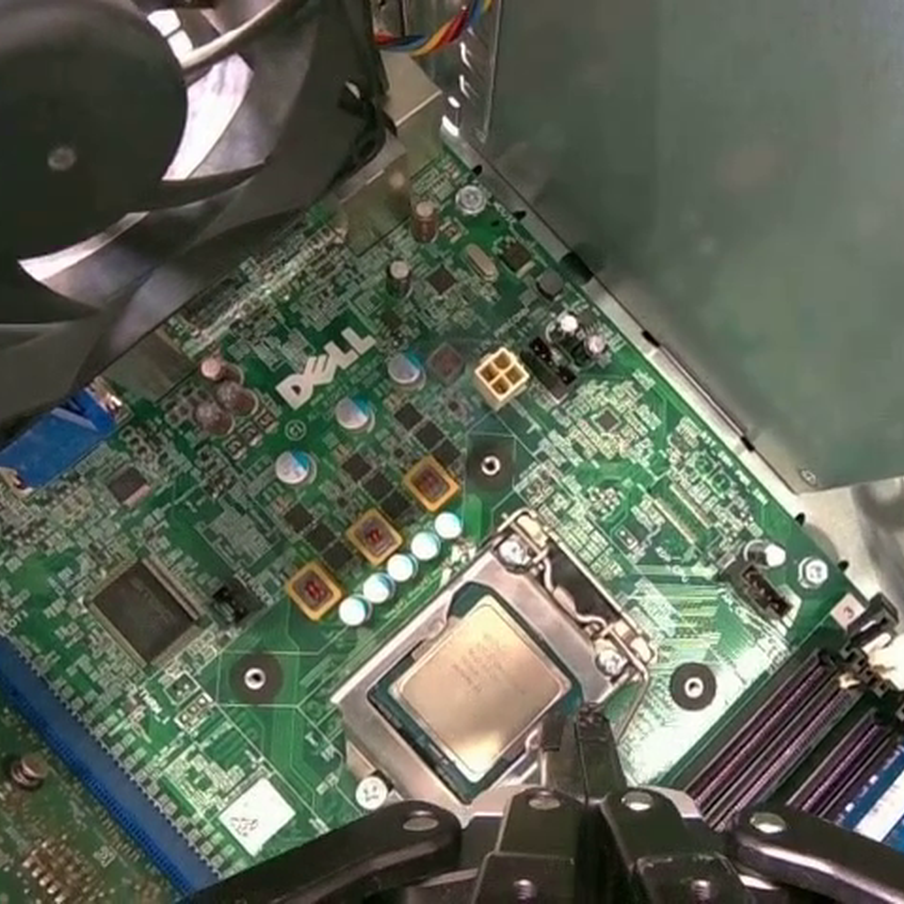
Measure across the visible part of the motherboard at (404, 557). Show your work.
Actual size ≈ 16.3 cm
Edge pixels: (135, 792), (643, 351)
Apparent size = sqrt((643 - 135)^2 + (792 - 351)^2) = 673 px
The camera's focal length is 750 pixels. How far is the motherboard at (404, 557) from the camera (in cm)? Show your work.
Depth = focal length * actual size / apparent size = 750 * 16.3 / 673 = 18.2 cm
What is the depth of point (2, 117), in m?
0.081
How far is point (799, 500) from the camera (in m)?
0.209
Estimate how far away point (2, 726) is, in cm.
15.1
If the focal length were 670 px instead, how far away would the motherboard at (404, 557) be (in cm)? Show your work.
Depth = focal length * actual size / apparent size = 670 * 16.3 / 673 = 16.2 cm
